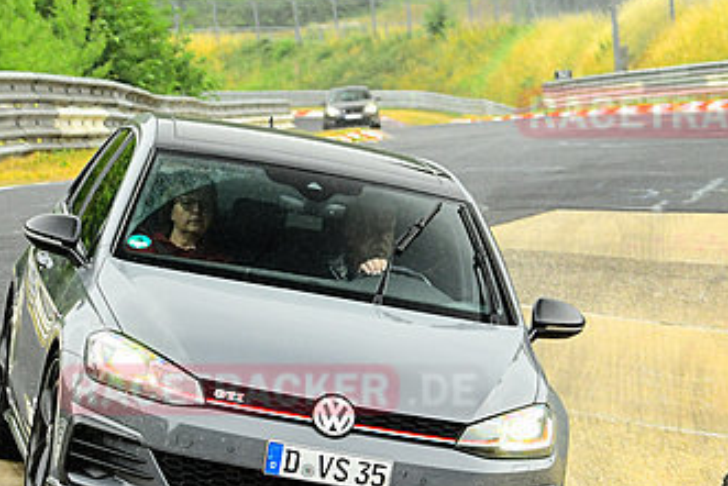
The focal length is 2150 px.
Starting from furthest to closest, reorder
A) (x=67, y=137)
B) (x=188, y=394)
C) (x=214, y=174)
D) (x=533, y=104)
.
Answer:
(x=533, y=104) → (x=67, y=137) → (x=214, y=174) → (x=188, y=394)

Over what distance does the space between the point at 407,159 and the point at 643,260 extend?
925cm

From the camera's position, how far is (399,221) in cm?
869

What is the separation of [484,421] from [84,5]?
1657 inches

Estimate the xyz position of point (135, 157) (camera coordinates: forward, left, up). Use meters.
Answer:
(8.85, 0.94, 0.35)

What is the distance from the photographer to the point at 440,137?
139 feet

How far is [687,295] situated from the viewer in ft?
55.5

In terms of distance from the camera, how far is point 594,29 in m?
77.4

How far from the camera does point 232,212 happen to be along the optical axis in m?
8.54

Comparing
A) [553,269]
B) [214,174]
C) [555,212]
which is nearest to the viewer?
[214,174]

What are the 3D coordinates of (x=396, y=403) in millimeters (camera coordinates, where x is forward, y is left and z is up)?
(7468, -113, -553)

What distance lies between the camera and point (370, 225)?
28.3ft

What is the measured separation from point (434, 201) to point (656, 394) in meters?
4.80

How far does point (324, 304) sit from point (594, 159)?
2213 cm

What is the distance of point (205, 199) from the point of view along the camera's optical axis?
856 cm

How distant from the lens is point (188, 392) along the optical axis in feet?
24.2

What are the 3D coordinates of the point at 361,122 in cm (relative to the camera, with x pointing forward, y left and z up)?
(5687, 6, 320)

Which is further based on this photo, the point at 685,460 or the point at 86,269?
the point at 685,460

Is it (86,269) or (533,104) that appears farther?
(533,104)

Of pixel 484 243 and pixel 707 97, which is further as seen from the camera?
pixel 707 97

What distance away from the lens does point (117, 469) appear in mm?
7374

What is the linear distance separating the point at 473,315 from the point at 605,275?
31.4ft

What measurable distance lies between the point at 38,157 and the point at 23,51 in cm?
1412
